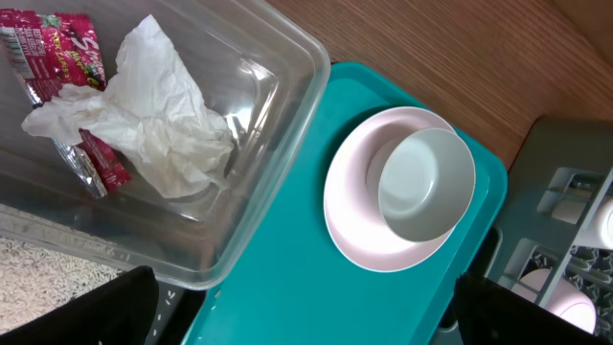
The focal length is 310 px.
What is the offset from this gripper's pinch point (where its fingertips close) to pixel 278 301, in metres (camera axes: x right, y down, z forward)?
(-0.032, 0.108, 0.249)

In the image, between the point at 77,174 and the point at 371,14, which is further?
the point at 371,14

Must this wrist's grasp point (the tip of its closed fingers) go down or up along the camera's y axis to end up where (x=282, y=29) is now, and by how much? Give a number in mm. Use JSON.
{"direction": "up", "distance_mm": 127}

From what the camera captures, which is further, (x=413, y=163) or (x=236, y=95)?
(x=413, y=163)

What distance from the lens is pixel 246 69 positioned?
0.287 metres

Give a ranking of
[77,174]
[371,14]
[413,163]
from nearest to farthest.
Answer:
[77,174], [371,14], [413,163]

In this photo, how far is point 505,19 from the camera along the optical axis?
37.3 centimetres

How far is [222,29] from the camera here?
270 millimetres

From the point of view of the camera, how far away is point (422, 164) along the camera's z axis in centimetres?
36.3

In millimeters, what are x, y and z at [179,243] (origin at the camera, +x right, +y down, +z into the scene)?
(-120, 66, 291)

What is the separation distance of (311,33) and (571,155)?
0.338 metres

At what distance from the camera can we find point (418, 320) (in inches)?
16.45

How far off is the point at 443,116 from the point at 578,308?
0.909ft

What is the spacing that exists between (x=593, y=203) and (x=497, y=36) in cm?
21.7

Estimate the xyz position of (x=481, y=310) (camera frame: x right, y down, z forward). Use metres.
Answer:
(0.046, 0.036, 0.082)

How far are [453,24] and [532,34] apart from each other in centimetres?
12.5

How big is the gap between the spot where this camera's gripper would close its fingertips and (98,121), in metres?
0.197

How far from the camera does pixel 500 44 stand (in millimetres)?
379

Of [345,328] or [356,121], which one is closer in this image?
[356,121]

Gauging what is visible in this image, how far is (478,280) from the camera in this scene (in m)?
0.085

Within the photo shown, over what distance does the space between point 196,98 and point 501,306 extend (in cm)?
24.6

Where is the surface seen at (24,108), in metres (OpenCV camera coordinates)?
(-0.221, -0.051, 0.240)

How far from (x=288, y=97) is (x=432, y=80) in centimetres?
17.5

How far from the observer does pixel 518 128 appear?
41.5 centimetres

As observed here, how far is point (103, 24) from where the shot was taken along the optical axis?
0.809 ft

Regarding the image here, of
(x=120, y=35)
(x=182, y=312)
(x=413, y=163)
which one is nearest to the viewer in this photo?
(x=120, y=35)

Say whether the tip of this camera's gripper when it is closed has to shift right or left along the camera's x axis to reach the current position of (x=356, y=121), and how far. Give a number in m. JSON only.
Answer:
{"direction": "right", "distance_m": 0.053}
